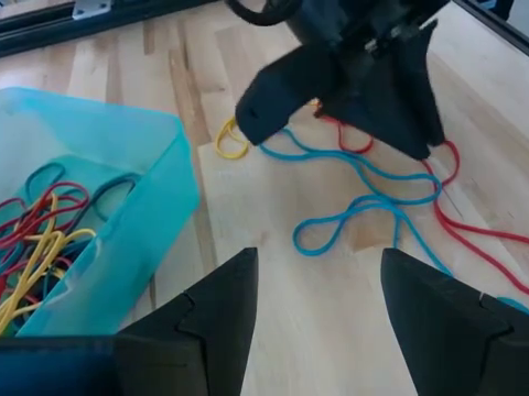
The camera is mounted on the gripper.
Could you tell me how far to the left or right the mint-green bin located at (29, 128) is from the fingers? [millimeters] 235mm left
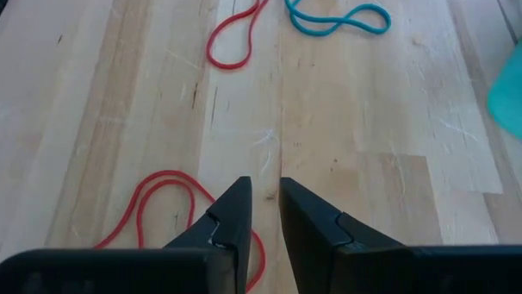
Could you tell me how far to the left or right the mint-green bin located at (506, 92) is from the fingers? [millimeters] 153mm right
